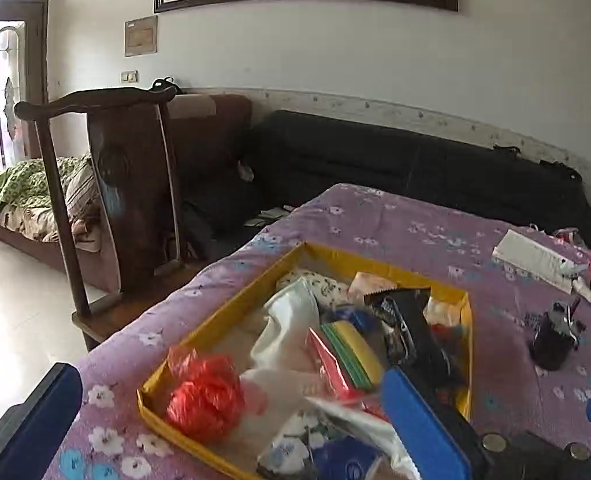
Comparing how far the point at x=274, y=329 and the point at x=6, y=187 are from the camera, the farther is the point at x=6, y=187.
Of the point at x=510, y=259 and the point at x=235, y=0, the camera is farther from the point at x=235, y=0.
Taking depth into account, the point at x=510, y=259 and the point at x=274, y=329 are 2 feet apart.
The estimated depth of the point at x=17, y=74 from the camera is 7 feet.
